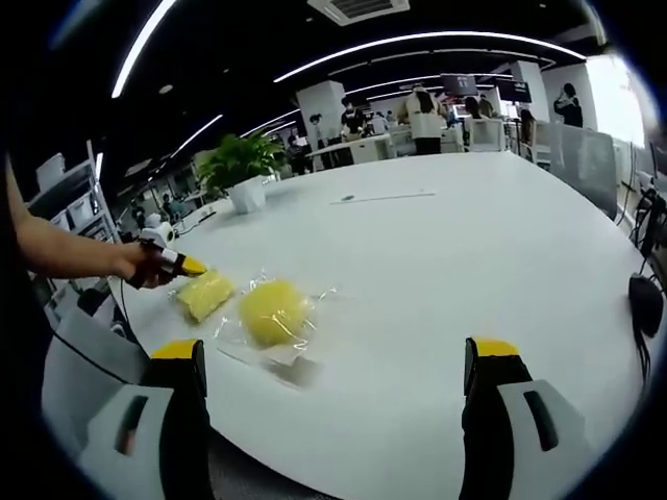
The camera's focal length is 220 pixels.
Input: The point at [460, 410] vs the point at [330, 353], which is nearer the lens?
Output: point at [460, 410]
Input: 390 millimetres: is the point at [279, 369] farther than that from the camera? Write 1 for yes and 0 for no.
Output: 0
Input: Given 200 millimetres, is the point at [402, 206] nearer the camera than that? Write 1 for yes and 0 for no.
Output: 0
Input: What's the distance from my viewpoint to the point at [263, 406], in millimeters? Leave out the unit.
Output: 161
